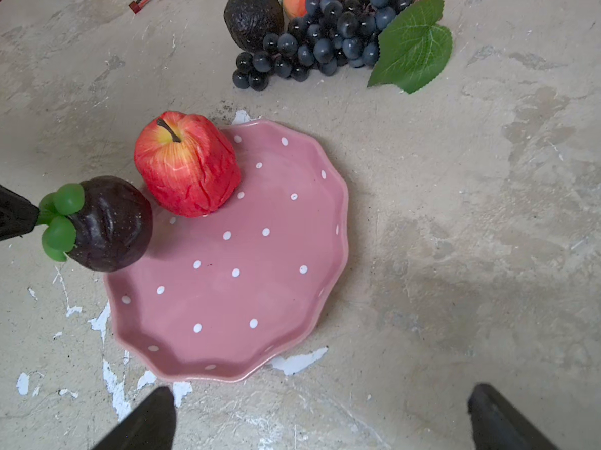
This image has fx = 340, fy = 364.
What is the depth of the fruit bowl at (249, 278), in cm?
22.8
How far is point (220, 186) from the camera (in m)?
0.25
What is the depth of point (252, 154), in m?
0.30
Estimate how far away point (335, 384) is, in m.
0.22
